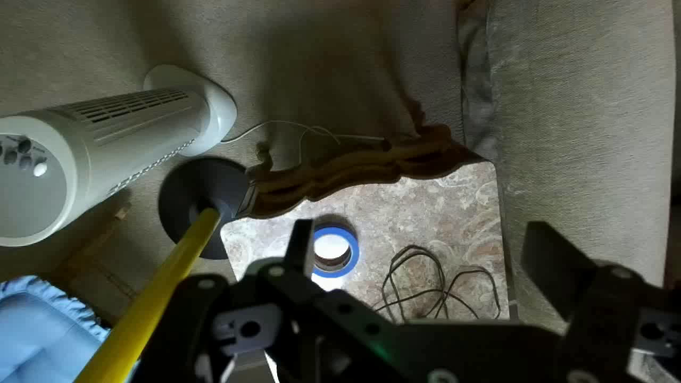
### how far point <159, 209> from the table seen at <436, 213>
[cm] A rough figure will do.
~94 centimetres.

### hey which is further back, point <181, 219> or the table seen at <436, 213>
Point <181, 219>.

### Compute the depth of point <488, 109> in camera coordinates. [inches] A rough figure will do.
~44 inches.

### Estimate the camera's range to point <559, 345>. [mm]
~78 millimetres.

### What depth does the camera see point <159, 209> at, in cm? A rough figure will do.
~127 centimetres.

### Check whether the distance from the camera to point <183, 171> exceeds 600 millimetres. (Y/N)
Y.

